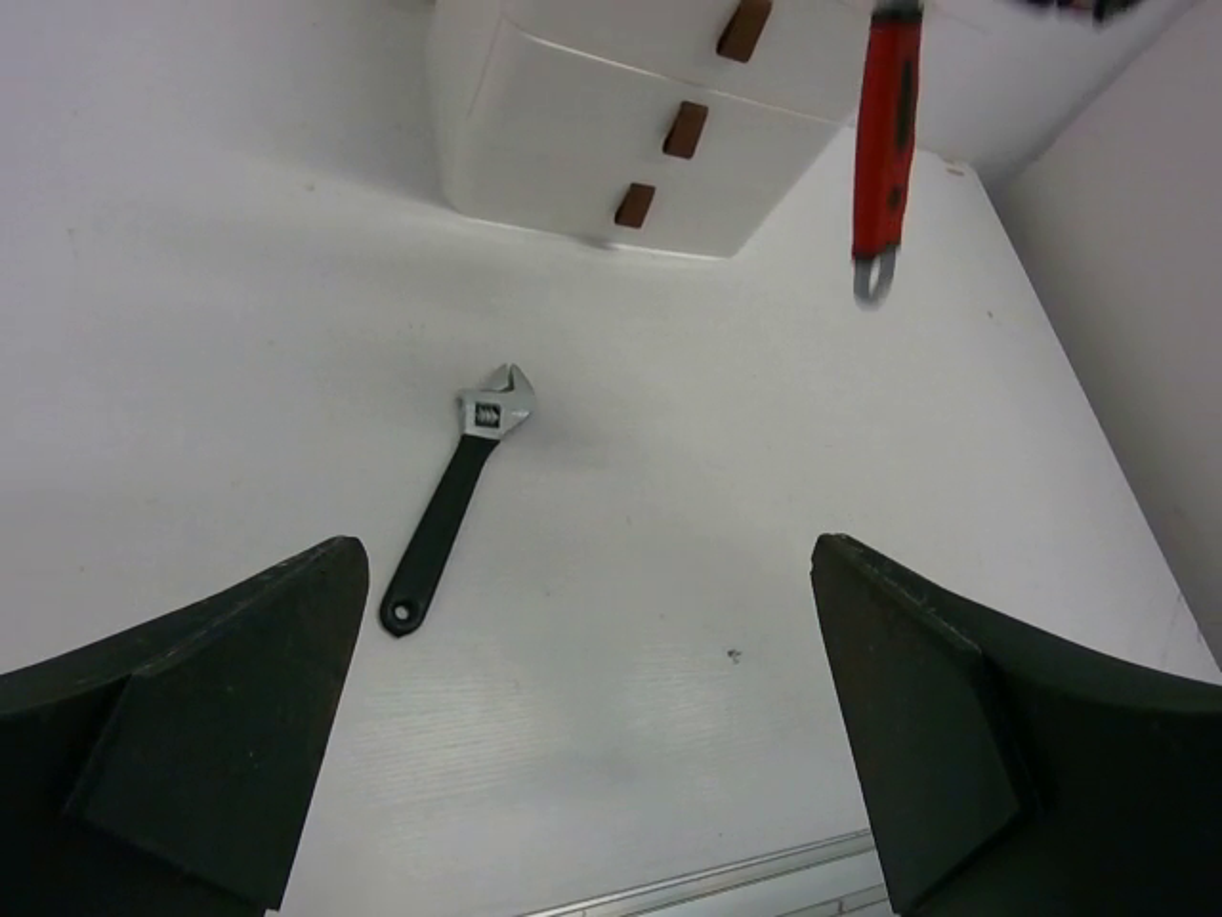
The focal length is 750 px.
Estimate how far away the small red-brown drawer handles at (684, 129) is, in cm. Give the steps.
Actual size ≈ 3.5 cm
Edge pixels: (676, 155), (693, 104)
Size in pixels = √((693 - 676)² + (155 - 104)²) = 54 px
Distance = focal length · actual size / size in pixels = 750 · 3.5 / 54 = 48.6 cm
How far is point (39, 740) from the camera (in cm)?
6.7
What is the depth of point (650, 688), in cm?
43.4
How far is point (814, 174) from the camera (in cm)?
75.0
